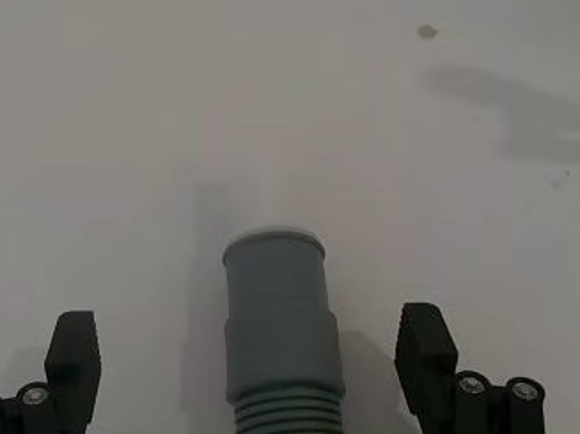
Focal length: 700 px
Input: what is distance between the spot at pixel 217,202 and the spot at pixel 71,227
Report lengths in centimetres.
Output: 4.5
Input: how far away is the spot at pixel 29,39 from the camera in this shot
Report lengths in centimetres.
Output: 25.0
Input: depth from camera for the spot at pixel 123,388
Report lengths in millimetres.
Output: 179
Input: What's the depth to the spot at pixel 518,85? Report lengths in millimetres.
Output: 225
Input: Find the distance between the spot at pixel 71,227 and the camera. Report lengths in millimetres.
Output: 206
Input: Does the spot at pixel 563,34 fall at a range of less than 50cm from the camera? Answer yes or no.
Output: Yes.
